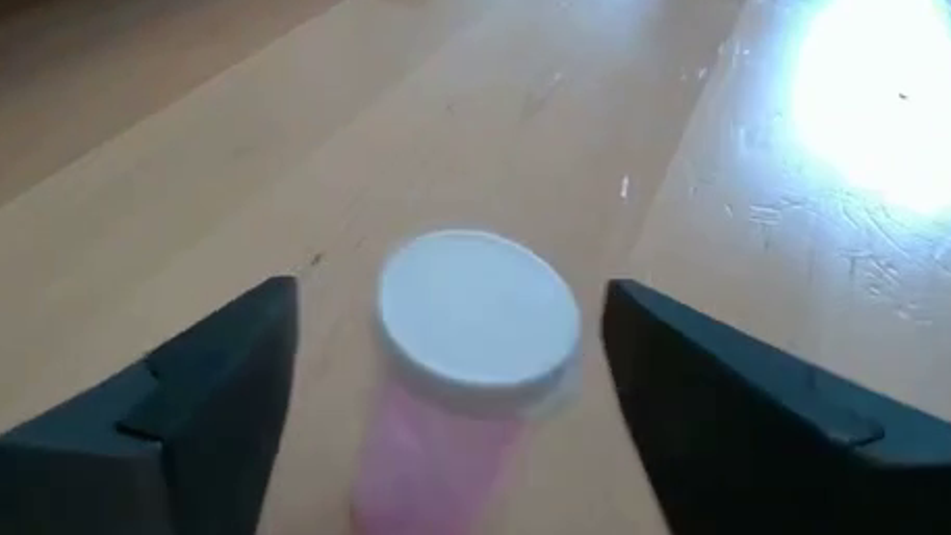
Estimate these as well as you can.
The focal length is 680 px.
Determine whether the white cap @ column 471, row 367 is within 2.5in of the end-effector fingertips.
yep
